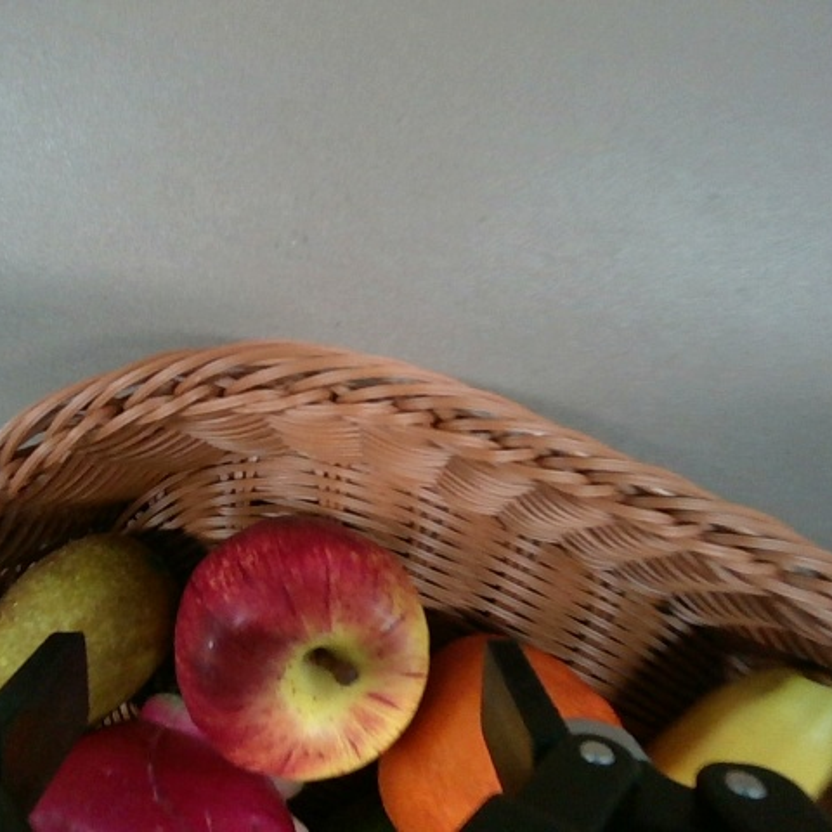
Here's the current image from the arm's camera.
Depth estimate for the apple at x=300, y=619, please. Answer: The camera is 167 mm from the apple at x=300, y=619.
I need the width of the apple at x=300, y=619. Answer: Close to 66 mm.
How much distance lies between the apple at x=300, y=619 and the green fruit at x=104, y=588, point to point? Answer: About 57 mm, straight-line.
